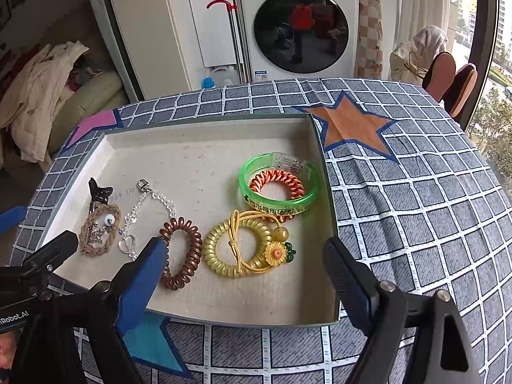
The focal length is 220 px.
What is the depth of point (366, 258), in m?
0.159
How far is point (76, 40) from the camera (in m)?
0.792
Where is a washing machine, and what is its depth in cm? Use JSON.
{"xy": [299, 5], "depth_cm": 81.7}
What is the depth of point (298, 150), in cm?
24.7
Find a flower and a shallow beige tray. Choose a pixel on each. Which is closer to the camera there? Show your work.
Flower: at (275, 254), depth: about 16.3 cm
Shallow beige tray: at (194, 161), depth: about 25.6 cm
Depths: 16.3 < 25.6
Answer: flower
